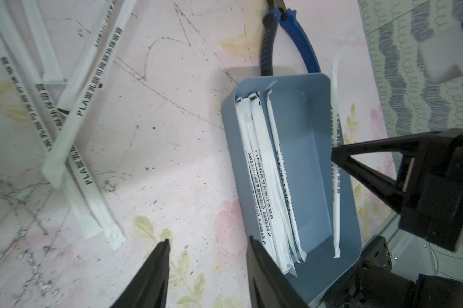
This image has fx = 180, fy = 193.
**pointing at the loose straws @ column 70, row 140: required horizontal and vertical move
1. right: 5.1 inches, up: 1.0 inches
2. left: 5.1 inches, up: 1.0 inches
3. left: 5.1 inches, down: 1.0 inches
4. right: 5.1 inches, down: 1.0 inches**
2. left: 5.1 inches, up: 1.0 inches

**how far till the fingertips are even with the loose straws @ column 70, row 140
1. 1.7 inches
2. 3.5 inches**
2. 3.5 inches

